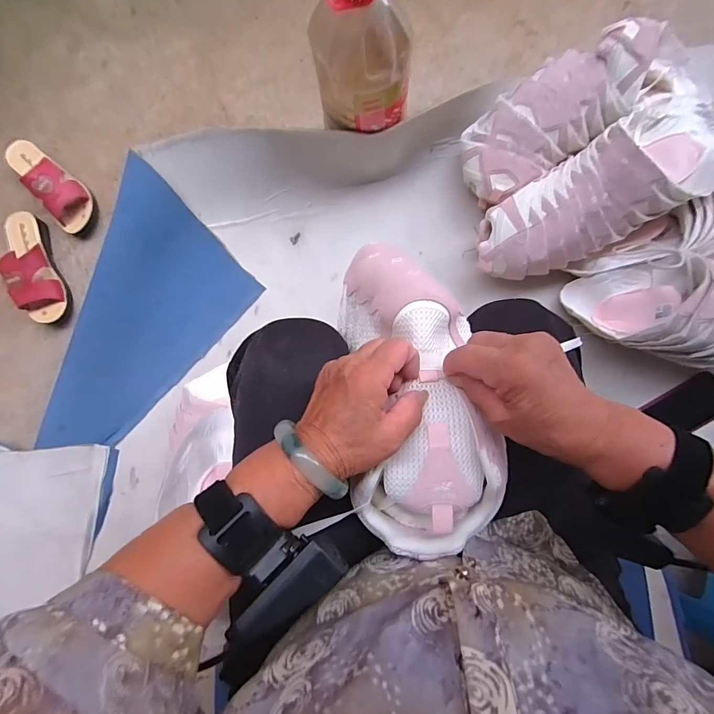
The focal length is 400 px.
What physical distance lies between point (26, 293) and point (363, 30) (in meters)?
0.731

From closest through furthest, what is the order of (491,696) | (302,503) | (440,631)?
(491,696) < (440,631) < (302,503)

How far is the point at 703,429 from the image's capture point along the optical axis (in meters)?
0.756

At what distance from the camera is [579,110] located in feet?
2.165

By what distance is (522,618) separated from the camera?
7.96 inches

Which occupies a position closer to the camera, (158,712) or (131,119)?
(158,712)

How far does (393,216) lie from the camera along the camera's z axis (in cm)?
79.1

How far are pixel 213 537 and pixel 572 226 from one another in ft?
2.192

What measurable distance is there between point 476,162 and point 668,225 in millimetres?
351

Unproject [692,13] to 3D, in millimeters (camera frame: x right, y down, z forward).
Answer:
(643, -657, 780)

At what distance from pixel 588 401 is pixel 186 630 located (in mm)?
271

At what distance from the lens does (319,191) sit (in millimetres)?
790

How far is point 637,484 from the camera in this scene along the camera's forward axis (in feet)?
0.791

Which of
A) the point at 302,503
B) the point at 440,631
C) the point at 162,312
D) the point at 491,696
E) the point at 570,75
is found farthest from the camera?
the point at 162,312

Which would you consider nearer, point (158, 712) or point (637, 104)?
point (158, 712)

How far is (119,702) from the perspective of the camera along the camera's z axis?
0.181 meters

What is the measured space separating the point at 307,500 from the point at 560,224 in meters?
0.610

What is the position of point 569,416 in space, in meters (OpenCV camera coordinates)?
(0.132, 0.037, 0.246)

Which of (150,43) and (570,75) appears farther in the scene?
(150,43)

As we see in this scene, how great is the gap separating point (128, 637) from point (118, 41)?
42.20 inches

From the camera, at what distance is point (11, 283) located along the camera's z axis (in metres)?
0.757

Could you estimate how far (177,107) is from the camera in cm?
84.2

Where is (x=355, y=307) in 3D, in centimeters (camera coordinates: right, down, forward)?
(-0.1, -4.5, 37.9)
